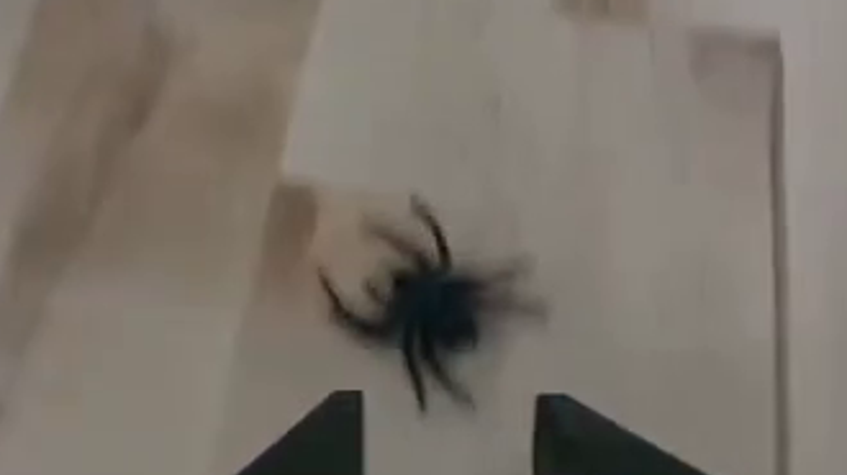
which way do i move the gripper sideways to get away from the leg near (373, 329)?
right
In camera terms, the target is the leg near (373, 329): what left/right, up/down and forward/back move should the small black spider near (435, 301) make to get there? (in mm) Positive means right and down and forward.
[-10, +5, -1]
